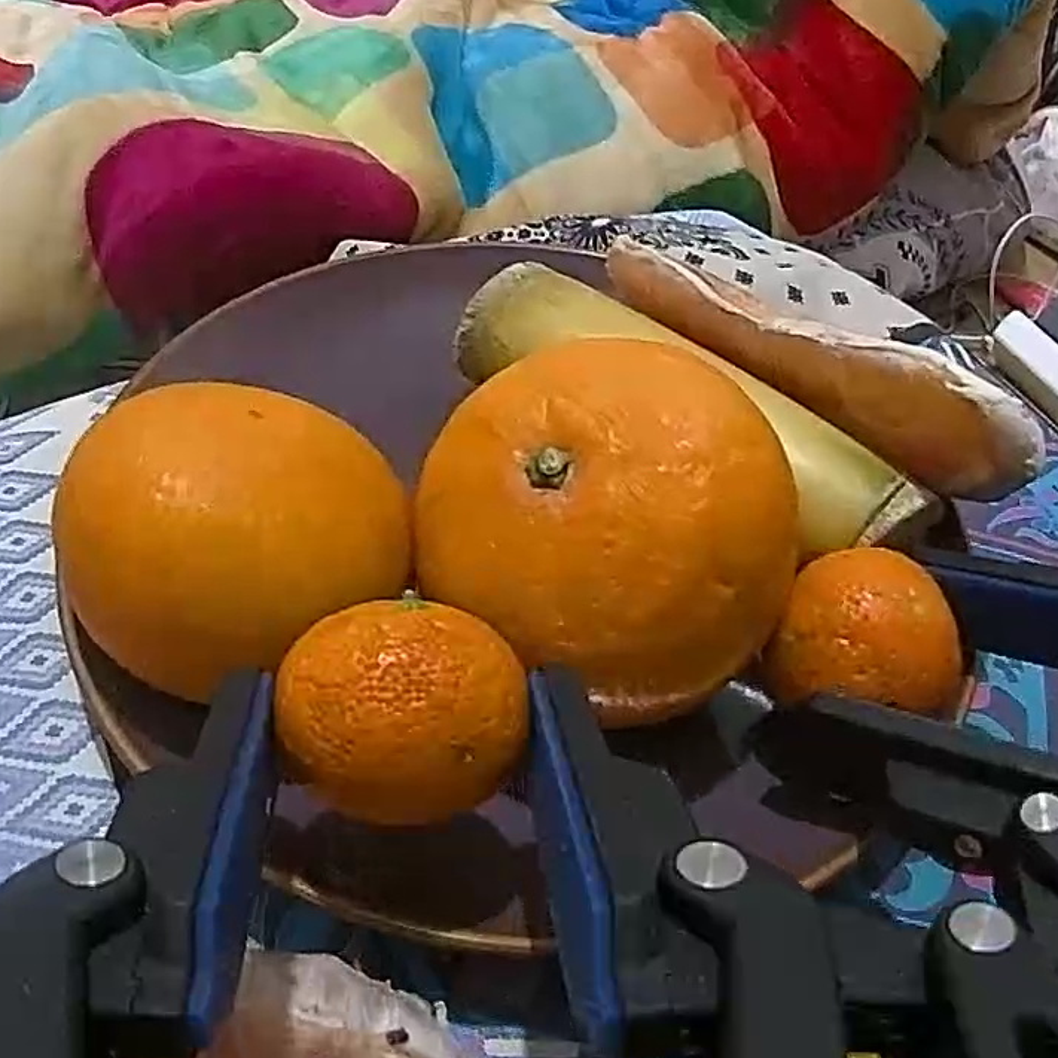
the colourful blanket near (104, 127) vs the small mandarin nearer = the small mandarin
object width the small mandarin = 3.1 centimetres
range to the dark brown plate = 23.7 centimetres
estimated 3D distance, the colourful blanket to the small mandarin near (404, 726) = 33.8 centimetres
